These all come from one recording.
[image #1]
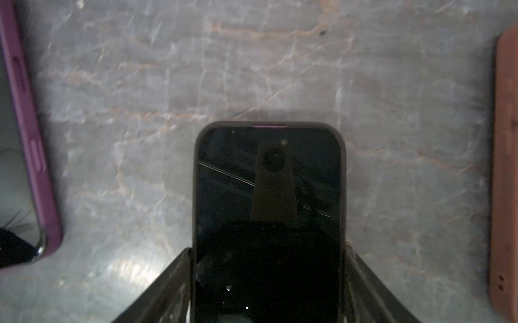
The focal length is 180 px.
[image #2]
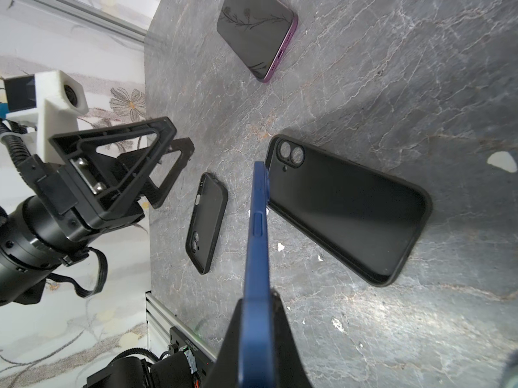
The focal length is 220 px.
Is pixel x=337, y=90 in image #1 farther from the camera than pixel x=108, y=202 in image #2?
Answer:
No.
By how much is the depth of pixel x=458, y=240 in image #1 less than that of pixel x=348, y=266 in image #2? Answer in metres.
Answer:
0.079 metres.
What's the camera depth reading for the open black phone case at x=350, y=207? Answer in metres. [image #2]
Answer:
0.181 metres.
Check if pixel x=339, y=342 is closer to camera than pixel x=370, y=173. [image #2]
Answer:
No.
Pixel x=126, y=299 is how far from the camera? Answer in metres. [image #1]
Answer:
0.098 metres.
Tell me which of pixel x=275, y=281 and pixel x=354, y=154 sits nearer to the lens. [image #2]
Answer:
Pixel x=354, y=154.
